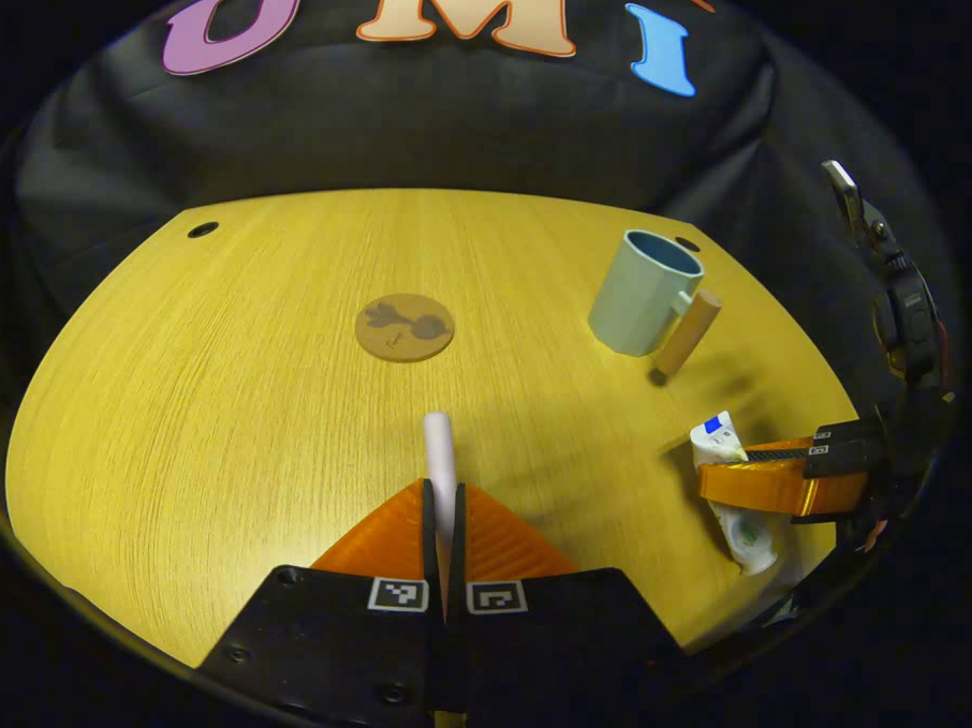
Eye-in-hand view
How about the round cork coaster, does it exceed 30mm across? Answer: Yes.
